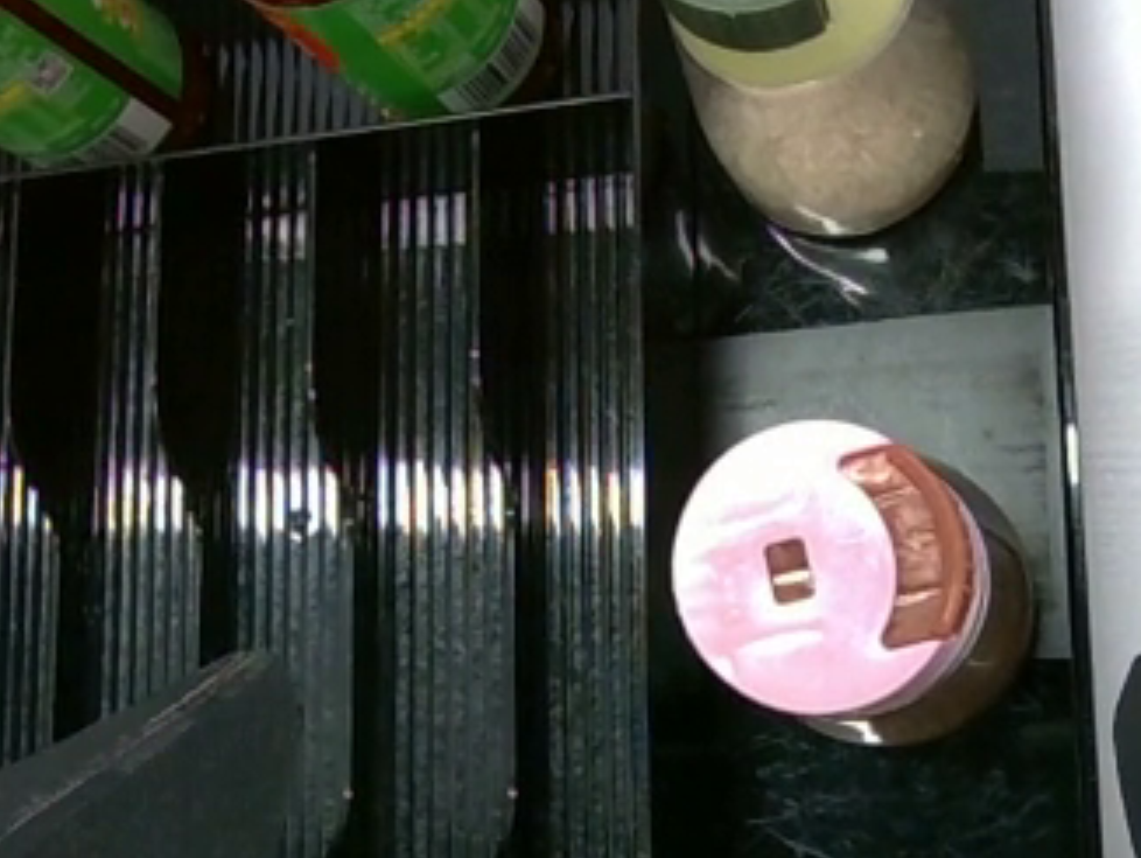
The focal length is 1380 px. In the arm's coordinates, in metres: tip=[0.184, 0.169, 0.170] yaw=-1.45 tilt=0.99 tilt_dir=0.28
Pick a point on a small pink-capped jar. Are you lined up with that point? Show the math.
Small pink-capped jar: pixel (845, 579)
Going straight down, the gripper lands at: (807, 679)
Error right in the image ≈ 0.006 m
Error up in the image ≈ 0.015 m
Image right, in the arm's axes = (cos(yaw), sin(yaw)) = (cos(-1.45), sin(-1.45)) = (0.121, -0.993)
Image up, in the arm's axes = (-sin(yaw), cos(yaw)) = (0.993, 0.121)
Move = error right × image right + error up × image up = 0.006 × (0.121, -0.993) + 0.015 × (0.993, 0.121) = (0.016, -0.004) m
Target = tip + move = (0.184, 0.169) + (0.016, -0.004) = (0.200, 0.165) m
Distance to move = √(0.016² + (-0.004)²) = 0.016 m
Lined up (within 0.02 m)? 0.016 < 0.02, so yes
